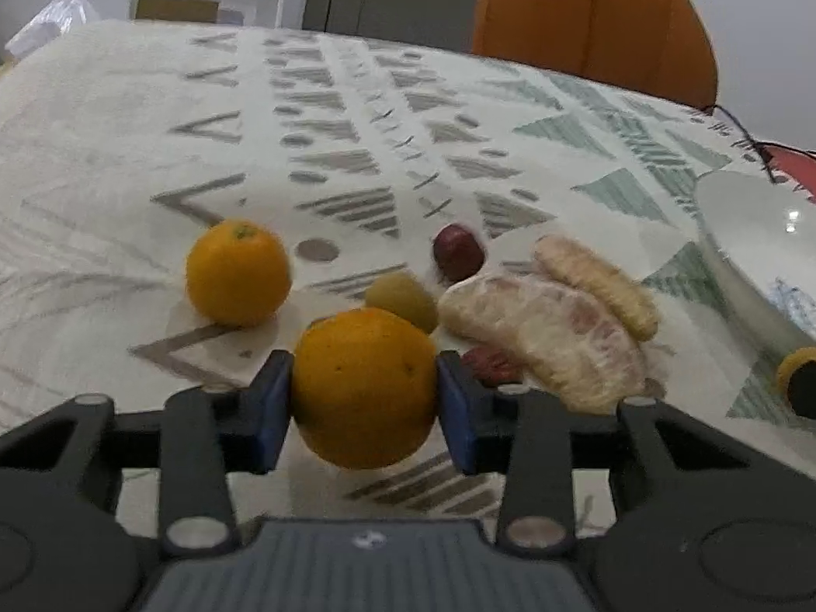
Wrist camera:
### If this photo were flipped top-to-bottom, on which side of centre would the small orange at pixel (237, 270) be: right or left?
left

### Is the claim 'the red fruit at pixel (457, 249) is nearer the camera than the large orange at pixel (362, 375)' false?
yes

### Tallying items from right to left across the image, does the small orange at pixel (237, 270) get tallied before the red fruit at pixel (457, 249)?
no

